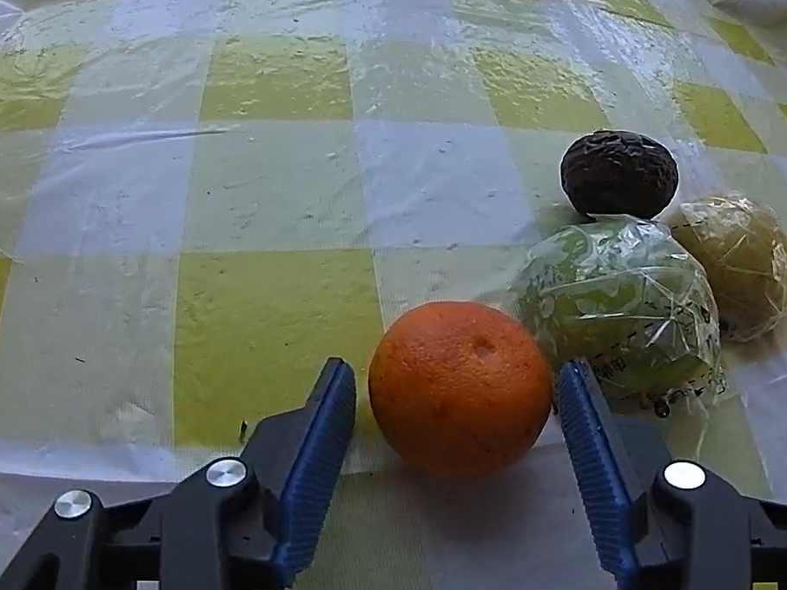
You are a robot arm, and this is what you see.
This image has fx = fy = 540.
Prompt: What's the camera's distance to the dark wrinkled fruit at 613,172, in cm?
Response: I'd say 16.0 cm.

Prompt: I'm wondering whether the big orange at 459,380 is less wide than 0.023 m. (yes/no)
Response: no

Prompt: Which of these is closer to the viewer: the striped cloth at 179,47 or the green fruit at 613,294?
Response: The green fruit is nearer the lens.

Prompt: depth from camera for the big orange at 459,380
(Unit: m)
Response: About 0.104 m from the camera.

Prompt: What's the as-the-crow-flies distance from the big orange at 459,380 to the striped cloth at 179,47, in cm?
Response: Best guess: 17.7 cm.

